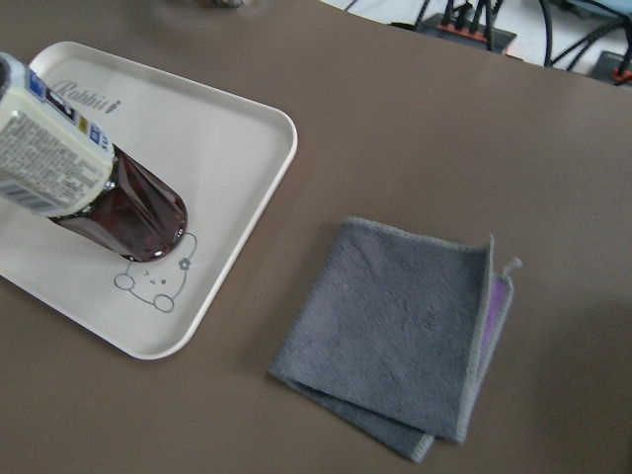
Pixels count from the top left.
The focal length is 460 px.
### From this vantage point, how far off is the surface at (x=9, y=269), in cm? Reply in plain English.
The estimated depth of the surface at (x=9, y=269) from the camera is 38.9 centimetres.

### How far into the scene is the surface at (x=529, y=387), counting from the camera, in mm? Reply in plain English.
The distance between the lens and the surface at (x=529, y=387) is 283 millimetres.

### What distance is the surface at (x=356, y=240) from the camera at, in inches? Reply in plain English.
The surface at (x=356, y=240) is at a depth of 13.2 inches.

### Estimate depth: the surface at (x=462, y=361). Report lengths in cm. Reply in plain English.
The distance from the camera to the surface at (x=462, y=361) is 28.8 centimetres.

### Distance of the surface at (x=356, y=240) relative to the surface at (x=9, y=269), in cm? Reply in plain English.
Going straight from the surface at (x=9, y=269) to the surface at (x=356, y=240) covers 29.8 centimetres.

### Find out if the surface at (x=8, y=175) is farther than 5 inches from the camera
Yes.

